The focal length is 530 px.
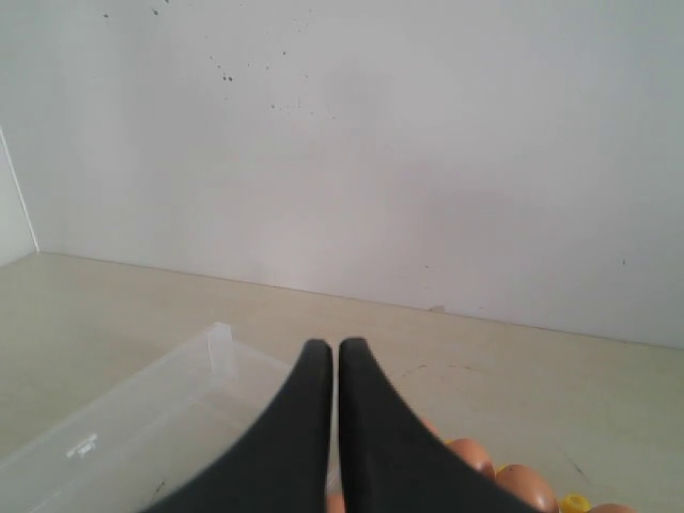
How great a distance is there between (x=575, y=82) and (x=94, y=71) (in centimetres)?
70.6

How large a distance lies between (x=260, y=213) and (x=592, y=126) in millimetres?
474

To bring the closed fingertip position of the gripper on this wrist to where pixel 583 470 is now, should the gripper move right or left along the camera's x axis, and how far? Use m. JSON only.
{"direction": "right", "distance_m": 0.215}

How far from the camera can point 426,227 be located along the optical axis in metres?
0.70

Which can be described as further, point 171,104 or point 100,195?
point 100,195

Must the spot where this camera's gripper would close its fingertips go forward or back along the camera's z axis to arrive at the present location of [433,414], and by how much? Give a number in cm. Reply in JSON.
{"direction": "forward", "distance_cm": 43.1}

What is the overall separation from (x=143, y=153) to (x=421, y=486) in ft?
2.92

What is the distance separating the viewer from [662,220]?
22.46 inches

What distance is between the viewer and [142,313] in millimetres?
811

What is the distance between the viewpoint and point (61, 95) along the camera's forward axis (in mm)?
901

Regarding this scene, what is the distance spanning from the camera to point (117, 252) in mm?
1013

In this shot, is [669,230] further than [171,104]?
No

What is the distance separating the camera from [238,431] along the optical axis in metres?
0.55

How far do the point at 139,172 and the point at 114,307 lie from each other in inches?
8.97

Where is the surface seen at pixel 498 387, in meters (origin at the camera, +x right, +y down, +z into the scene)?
(0.174, 0.168, 0.583)

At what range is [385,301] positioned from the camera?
78.1 cm

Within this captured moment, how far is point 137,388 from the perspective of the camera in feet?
1.78

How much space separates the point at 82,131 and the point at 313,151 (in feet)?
1.48

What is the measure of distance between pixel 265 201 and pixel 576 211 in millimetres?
432

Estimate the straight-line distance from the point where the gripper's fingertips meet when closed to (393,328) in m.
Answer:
0.61

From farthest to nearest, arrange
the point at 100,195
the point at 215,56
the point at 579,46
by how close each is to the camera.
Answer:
the point at 100,195
the point at 215,56
the point at 579,46

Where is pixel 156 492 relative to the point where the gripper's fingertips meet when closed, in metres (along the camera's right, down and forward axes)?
(-0.166, 0.201, 0.362)

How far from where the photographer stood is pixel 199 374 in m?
0.61

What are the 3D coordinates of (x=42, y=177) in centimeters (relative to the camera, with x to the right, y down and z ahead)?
(-57.1, -10.9, 101.9)

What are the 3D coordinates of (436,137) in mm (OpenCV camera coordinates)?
(117, -118, 642)

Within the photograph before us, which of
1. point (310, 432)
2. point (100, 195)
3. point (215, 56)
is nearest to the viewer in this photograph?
point (310, 432)

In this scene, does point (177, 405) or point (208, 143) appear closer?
point (177, 405)
